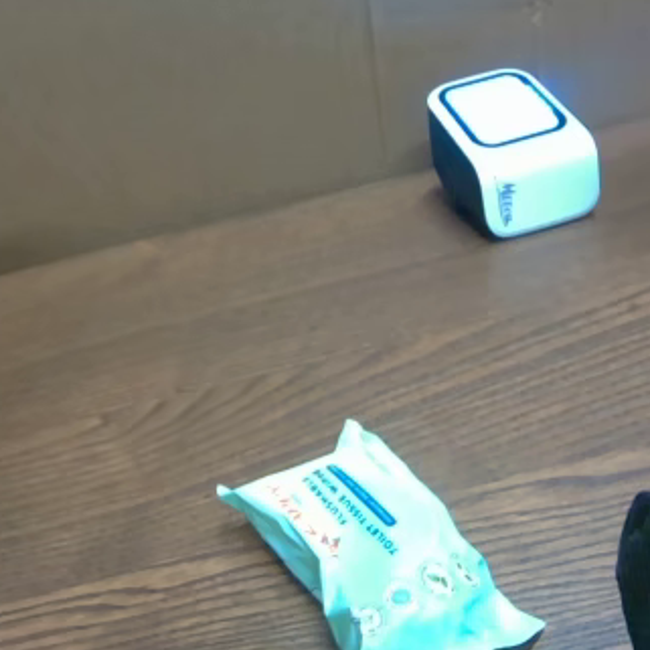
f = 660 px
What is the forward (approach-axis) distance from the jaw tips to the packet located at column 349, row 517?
0.125 meters.
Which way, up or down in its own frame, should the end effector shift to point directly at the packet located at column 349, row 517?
Down.
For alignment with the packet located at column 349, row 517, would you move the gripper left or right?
Right.
